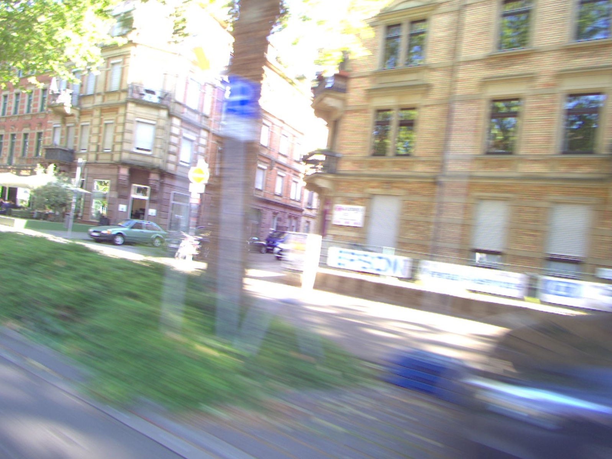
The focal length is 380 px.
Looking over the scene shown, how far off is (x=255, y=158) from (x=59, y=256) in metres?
3.53

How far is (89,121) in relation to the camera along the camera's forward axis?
26.3m

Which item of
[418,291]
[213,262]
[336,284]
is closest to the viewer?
[213,262]

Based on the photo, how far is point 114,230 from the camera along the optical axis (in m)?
17.6

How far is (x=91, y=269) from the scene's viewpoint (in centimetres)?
495

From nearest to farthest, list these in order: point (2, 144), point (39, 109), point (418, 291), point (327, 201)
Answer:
point (418, 291), point (327, 201), point (39, 109), point (2, 144)

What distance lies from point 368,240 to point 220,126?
13.3 m

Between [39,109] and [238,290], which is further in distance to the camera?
[39,109]

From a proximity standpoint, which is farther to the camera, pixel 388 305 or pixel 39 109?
pixel 39 109

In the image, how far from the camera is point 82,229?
21.5 m

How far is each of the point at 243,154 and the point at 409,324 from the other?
15.0ft

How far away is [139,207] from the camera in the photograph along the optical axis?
3160 cm

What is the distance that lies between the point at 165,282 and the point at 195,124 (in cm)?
217

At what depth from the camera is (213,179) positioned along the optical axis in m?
4.65

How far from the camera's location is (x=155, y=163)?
2393 cm

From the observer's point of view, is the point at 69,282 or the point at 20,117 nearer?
the point at 69,282

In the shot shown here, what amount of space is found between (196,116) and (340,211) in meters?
13.5

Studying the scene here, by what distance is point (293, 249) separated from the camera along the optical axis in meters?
10.4

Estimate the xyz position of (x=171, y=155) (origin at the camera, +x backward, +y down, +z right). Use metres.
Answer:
(-25.47, -4.90, -9.17)

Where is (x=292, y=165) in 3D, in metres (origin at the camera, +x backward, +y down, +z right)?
(-39.72, -6.46, -1.48)

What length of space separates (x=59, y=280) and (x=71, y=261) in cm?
63

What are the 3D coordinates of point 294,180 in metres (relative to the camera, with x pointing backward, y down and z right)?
(-40.35, -5.04, -1.20)

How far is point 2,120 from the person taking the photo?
3280cm
